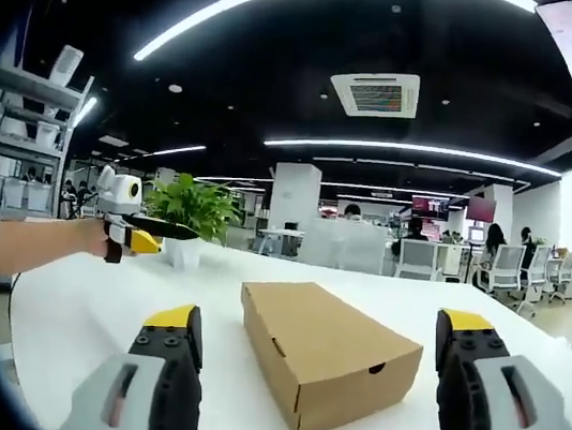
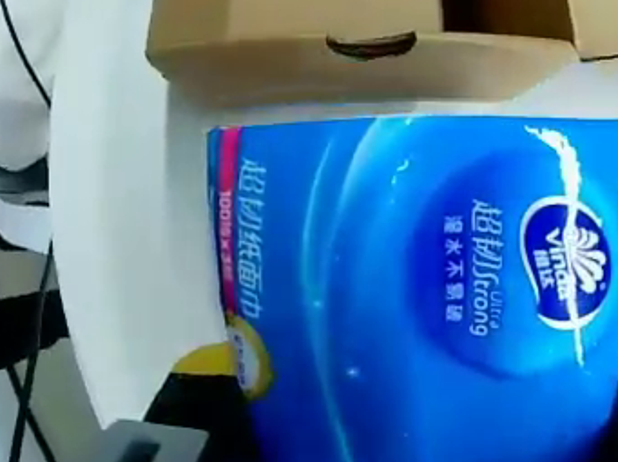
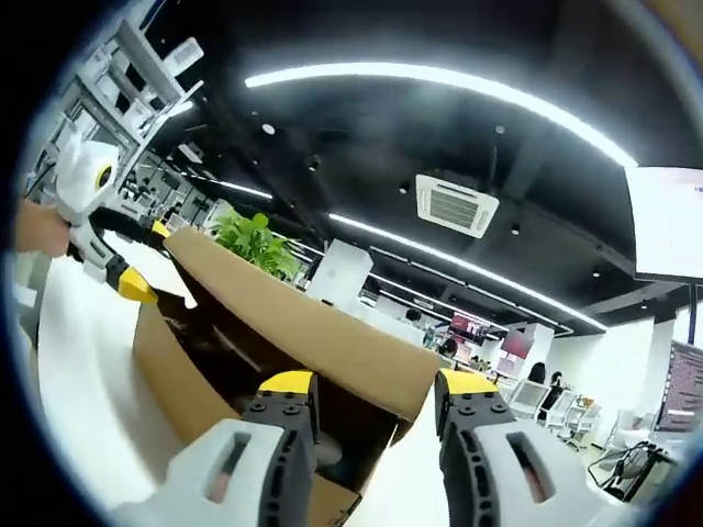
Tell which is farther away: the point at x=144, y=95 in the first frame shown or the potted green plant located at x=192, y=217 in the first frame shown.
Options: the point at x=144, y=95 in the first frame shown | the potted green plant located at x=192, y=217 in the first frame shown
the point at x=144, y=95 in the first frame shown
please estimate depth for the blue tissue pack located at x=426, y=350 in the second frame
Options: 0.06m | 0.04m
0.06m
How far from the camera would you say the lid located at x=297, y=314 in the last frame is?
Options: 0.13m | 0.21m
0.13m
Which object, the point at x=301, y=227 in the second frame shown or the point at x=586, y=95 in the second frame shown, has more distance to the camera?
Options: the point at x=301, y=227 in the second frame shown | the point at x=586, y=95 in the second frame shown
the point at x=586, y=95 in the second frame shown
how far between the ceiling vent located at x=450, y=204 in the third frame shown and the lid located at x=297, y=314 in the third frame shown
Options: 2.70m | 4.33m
2.70m
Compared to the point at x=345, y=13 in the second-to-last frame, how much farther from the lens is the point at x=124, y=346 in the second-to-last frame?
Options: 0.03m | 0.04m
0.04m
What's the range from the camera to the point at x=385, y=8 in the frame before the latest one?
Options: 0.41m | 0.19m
0.19m
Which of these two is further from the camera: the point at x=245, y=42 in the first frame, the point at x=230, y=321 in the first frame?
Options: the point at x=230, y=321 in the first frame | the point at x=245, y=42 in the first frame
the point at x=245, y=42 in the first frame
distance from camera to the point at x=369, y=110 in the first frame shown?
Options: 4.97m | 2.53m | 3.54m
2.53m
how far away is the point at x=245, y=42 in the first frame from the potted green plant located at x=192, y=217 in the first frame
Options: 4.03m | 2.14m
2.14m
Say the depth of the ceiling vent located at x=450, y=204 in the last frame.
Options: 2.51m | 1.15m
2.51m
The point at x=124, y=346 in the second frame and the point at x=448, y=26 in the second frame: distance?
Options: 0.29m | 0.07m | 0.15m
0.29m
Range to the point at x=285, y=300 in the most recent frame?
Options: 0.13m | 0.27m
0.13m
